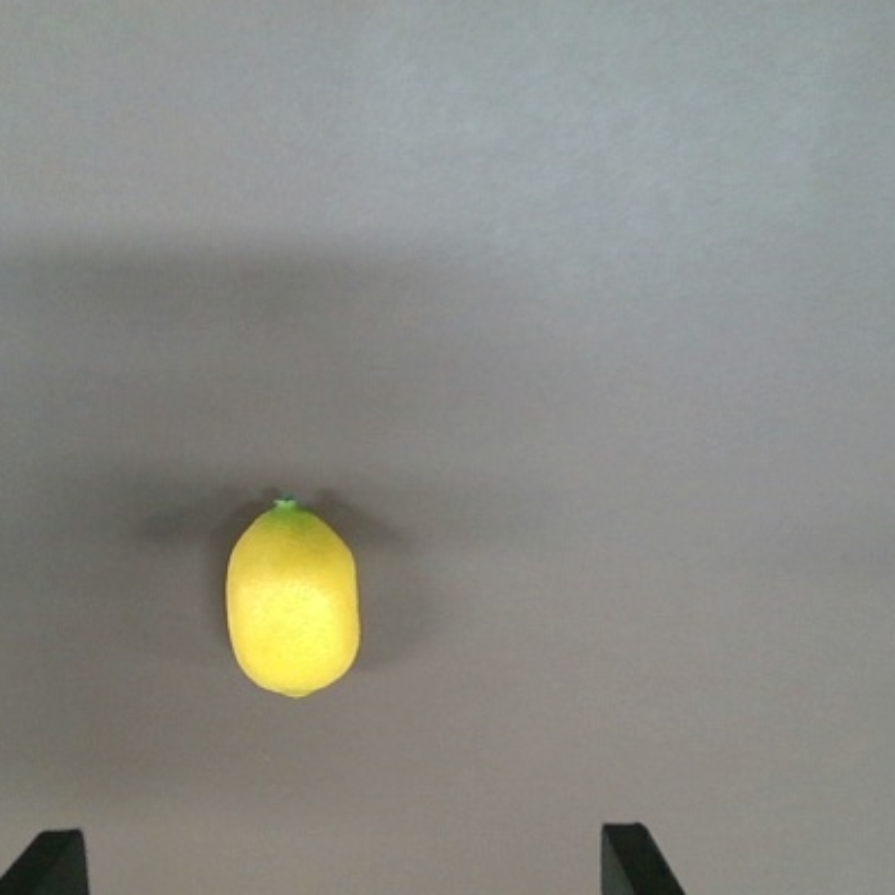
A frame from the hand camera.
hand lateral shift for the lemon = Left 35 millimetres
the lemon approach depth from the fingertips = 205 millimetres
